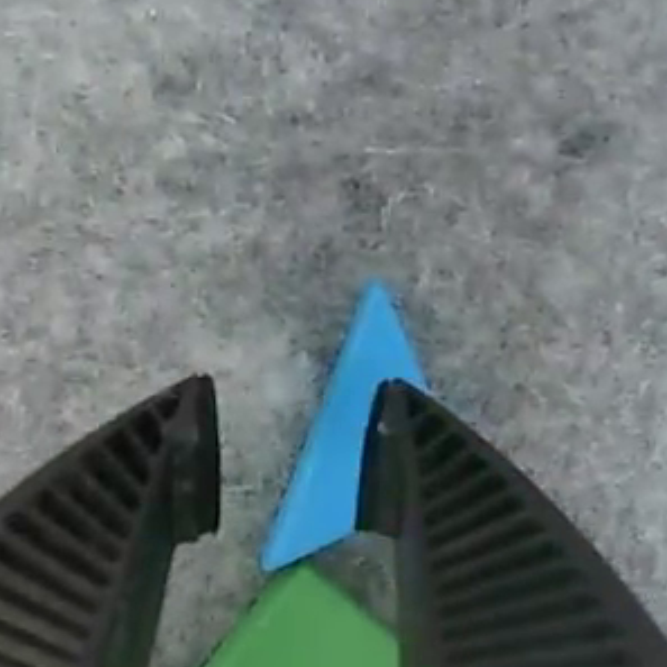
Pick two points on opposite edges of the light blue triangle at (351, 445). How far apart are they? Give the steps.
Actual size ≈ 3.9 cm
Edges: (310, 553), (401, 319)
Size in pixels = √((401 − 310)² + (553 − 319)²) = 251 px
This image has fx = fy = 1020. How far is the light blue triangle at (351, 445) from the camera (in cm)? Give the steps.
Depth = focal length × actual size ÷ size in pixels = 1020 × 3.9 ÷ 251 = 15.8 cm
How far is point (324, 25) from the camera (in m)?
0.166
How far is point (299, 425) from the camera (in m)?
0.166
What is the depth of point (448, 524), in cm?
10.4
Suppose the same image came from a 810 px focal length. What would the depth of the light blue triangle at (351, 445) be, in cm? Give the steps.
Depth = focal length × actual size ÷ size in pixels = 810 × 3.9 ÷ 251 = 12.6 cm
